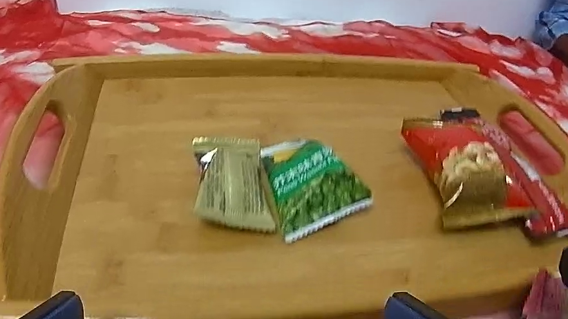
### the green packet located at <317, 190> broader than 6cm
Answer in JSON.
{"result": false}

